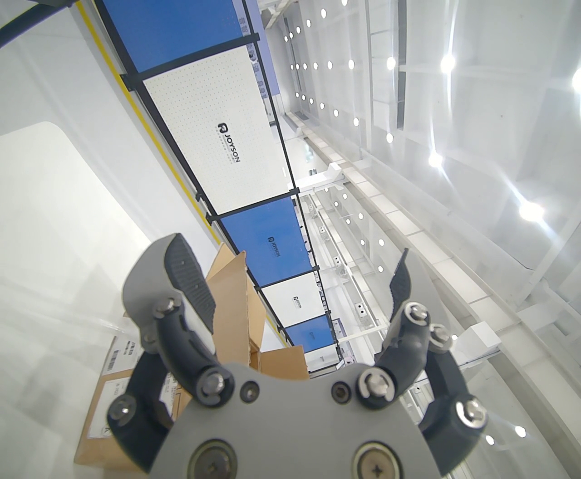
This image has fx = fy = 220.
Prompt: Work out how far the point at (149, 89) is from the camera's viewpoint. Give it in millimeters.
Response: 1828 millimeters

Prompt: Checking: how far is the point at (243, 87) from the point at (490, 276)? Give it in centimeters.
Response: 989.9 centimeters

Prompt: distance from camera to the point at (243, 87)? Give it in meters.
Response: 1.961 meters

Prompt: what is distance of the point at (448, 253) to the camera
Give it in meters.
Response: 8.657 meters

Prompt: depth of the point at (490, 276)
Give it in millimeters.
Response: 7637 millimeters

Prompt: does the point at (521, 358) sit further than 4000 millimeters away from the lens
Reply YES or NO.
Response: YES

